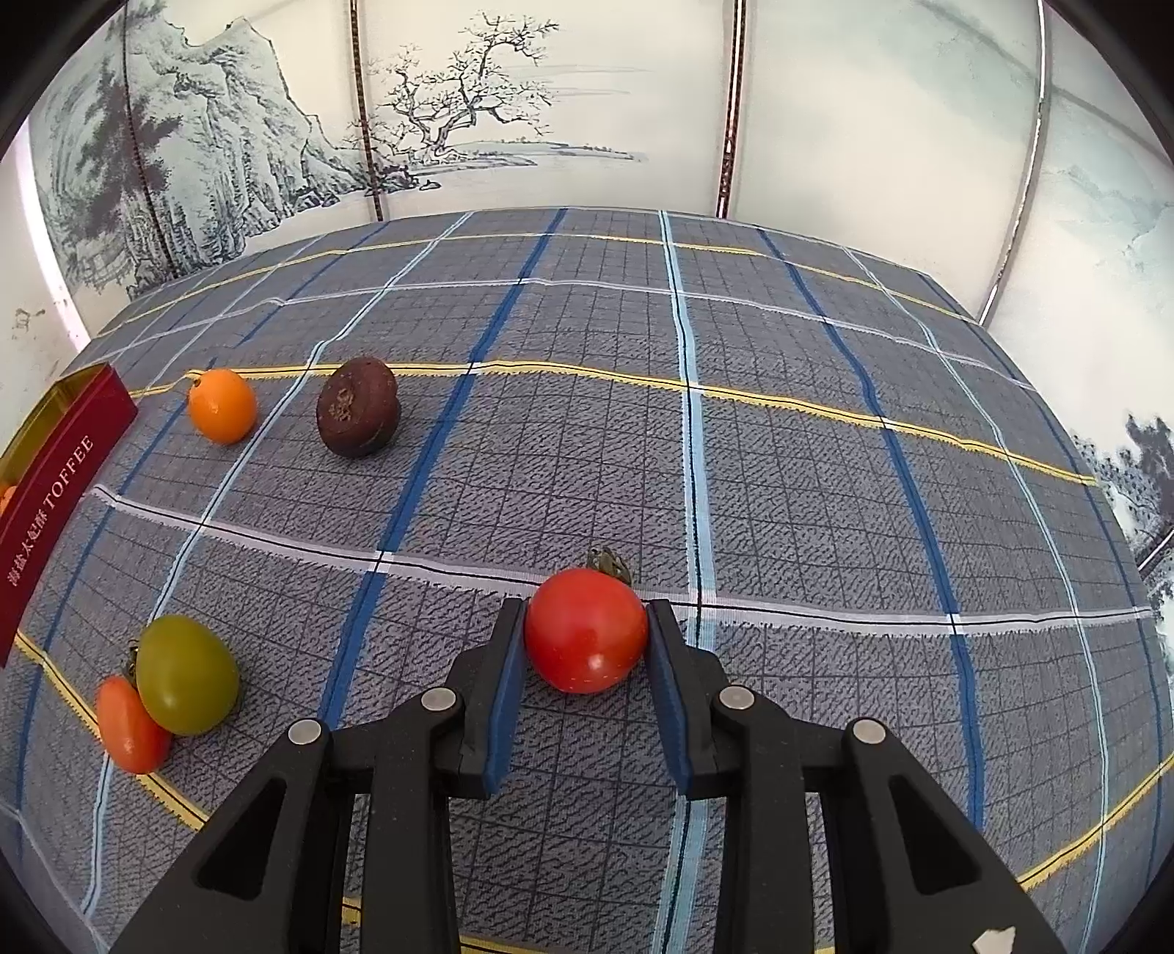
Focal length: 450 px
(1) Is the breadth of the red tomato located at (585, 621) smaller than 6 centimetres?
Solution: Yep
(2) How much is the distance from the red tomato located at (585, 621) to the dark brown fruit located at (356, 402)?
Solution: 12.5 centimetres
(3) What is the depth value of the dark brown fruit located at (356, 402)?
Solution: 15.9 centimetres
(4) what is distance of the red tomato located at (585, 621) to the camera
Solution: 10.3 centimetres
